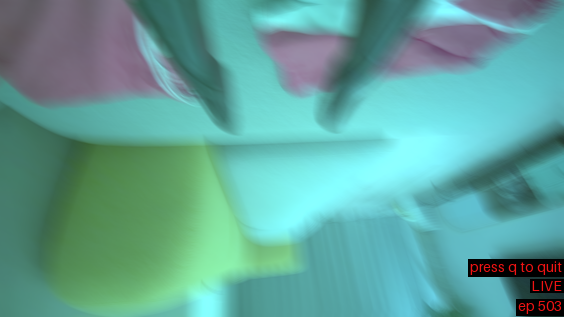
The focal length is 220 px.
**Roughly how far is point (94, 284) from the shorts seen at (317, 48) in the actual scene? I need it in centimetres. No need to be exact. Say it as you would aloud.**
Fifty-eight centimetres

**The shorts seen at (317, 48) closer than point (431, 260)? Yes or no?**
Yes

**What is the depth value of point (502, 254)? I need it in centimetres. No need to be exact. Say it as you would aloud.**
Two hundred eighteen centimetres

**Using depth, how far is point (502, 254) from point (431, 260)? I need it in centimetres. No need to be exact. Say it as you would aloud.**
Ninety-five centimetres

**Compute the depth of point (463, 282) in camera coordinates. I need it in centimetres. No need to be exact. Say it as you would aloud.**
Two hundred sixty-three centimetres

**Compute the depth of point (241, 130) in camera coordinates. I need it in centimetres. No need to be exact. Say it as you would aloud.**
Forty-three centimetres

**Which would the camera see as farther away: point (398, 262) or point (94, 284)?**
Point (398, 262)

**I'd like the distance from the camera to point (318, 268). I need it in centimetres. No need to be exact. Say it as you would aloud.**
Three hundred forty-two centimetres

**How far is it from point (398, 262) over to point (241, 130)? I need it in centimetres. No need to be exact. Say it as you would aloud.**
Four hundred twenty-two centimetres

